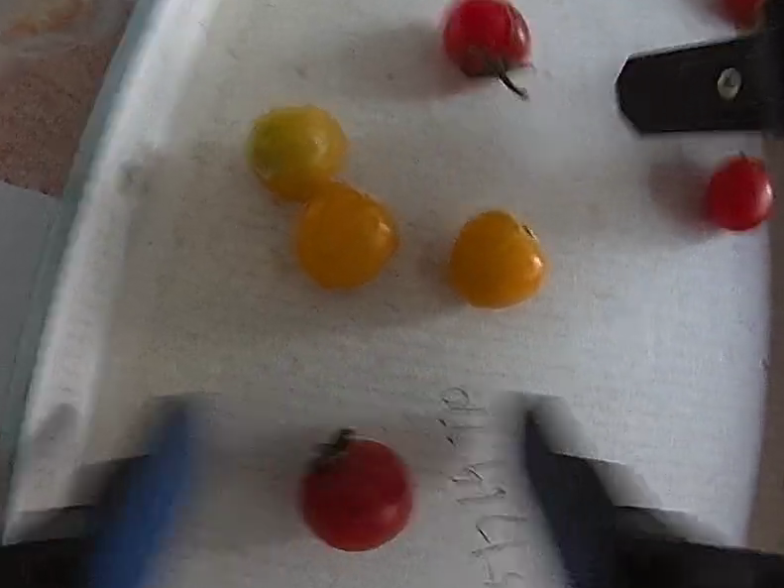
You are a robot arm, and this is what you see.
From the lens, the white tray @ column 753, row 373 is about 14 centimetres away.
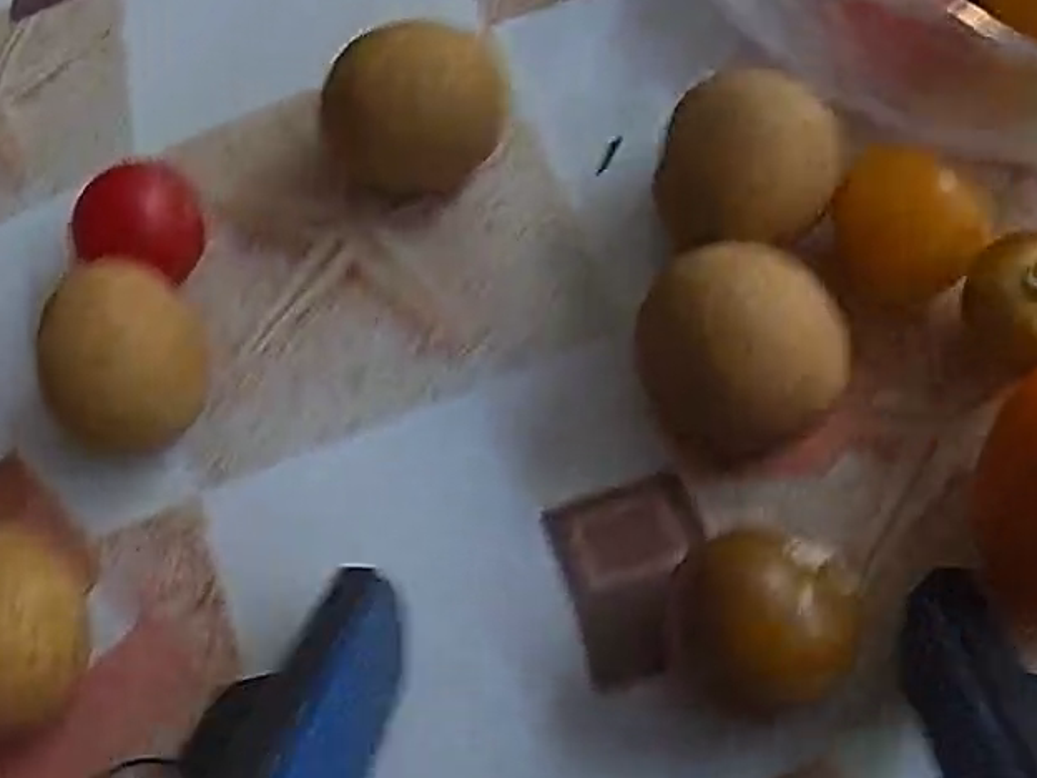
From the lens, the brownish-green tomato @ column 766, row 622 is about 11 centimetres away.
